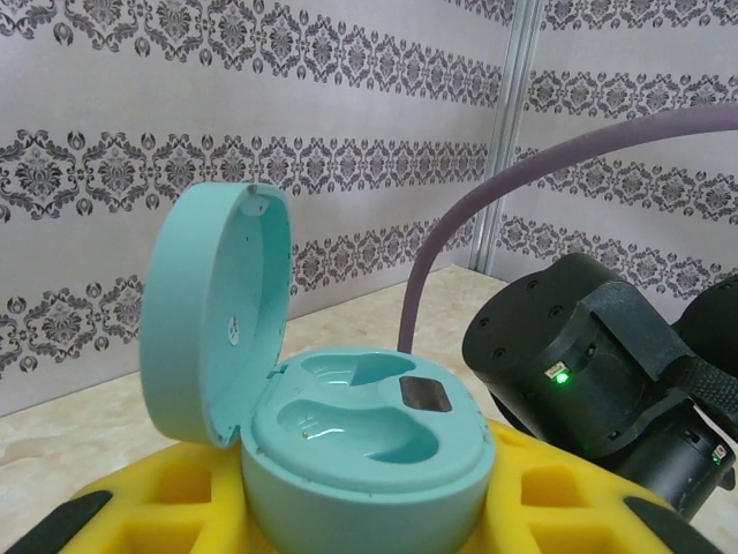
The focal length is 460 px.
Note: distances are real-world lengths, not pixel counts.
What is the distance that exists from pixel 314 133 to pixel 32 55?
0.290 meters

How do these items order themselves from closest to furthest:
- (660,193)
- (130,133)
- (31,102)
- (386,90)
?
1. (31,102)
2. (130,133)
3. (386,90)
4. (660,193)

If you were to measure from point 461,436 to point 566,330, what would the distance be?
4.52 inches

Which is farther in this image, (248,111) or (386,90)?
(386,90)

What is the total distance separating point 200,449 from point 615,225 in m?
0.856

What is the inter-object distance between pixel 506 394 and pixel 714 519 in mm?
320

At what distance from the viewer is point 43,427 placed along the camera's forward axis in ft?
1.249

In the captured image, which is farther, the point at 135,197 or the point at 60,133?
the point at 135,197

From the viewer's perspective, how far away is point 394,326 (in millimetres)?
627

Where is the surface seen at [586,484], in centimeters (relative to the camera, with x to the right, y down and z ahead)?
(3.3, 3.0, 6.5)

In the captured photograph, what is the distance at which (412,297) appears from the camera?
0.653ft

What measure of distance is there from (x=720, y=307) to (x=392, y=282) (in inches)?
22.79

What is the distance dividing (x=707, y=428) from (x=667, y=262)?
665 mm

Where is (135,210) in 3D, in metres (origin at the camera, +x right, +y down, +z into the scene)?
(-0.212, -0.066, 0.423)

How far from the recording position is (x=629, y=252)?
2.542 ft

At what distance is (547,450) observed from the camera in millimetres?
75

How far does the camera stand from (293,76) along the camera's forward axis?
507mm

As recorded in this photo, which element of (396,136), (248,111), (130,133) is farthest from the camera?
(396,136)

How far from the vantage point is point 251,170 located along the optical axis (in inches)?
19.88

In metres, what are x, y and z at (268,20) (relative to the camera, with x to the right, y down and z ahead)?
(-0.096, -0.268, 0.463)

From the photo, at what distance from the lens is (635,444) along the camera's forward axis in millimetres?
189

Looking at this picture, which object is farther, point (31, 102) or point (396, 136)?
point (396, 136)

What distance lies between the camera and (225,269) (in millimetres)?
80
